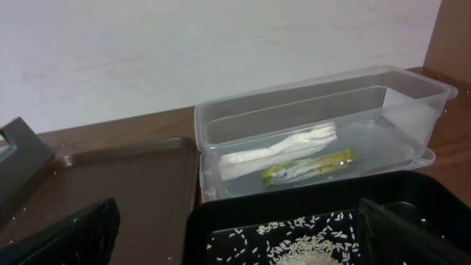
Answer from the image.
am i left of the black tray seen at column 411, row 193 yes
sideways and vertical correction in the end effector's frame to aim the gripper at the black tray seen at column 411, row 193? right: 202 mm / down: 106 mm
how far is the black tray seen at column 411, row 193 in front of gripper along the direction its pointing about 146 mm
